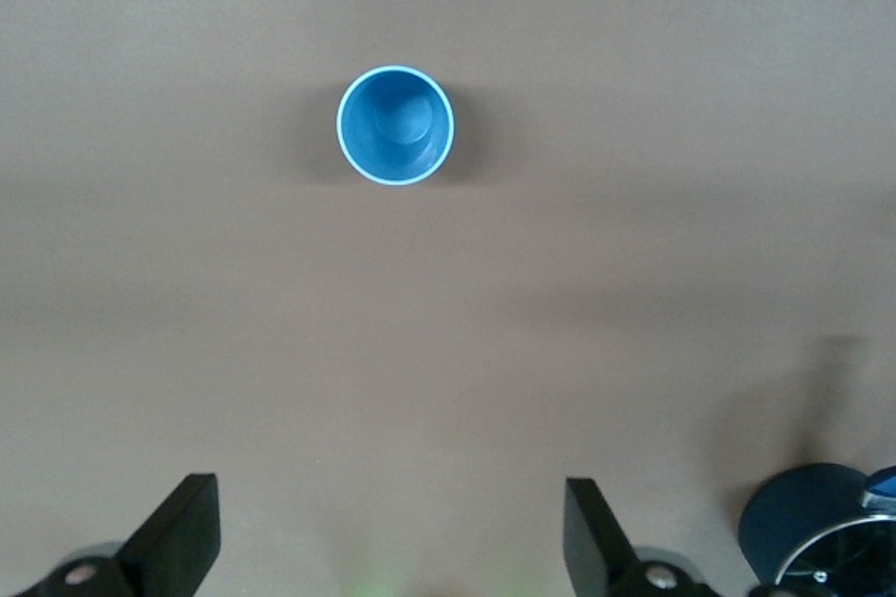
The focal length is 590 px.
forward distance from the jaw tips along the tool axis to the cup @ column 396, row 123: 347 mm.
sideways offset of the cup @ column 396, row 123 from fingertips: Left: 19 mm.
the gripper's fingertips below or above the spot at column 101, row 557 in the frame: Above.
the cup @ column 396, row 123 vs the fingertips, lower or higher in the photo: Higher.
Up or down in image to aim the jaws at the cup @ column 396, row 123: Up.
